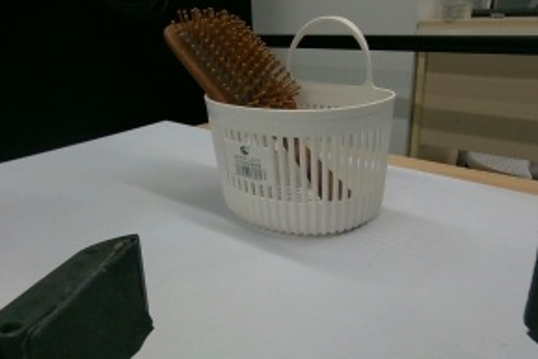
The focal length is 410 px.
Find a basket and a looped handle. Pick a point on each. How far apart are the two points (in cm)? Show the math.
Basket: pixel (302, 155), depth ≈ 28.9 cm
Looped handle: pixel (337, 19), depth ≈ 33.8 cm
Gap in the image plane ≈ 12.7 cm
Depth gap = 33.8 - 28.9 = 4.9 cm
Distance = √(gap in the image plane² + depth gap²) = √(12.7² + 4.9²) = 13.6 cm
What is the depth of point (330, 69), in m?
1.58
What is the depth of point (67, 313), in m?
0.06
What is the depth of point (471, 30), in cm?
122.2
